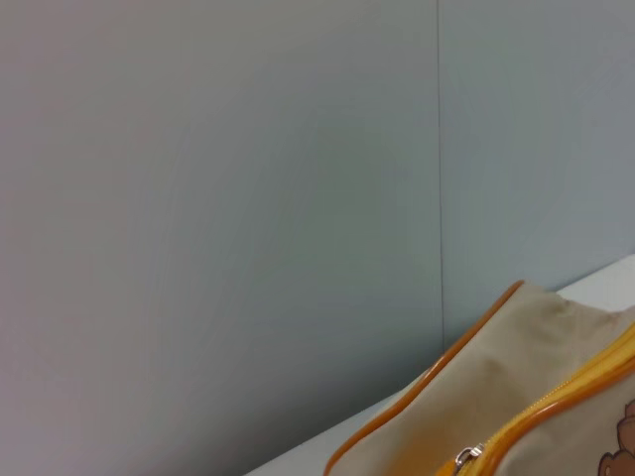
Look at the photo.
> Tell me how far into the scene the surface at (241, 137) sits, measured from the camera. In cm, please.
Estimated at 40.2 centimeters.
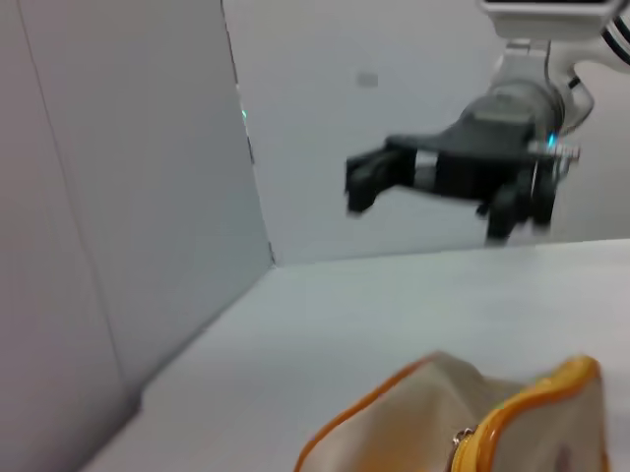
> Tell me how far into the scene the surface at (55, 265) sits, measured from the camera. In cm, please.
Estimated at 55.4 centimeters.
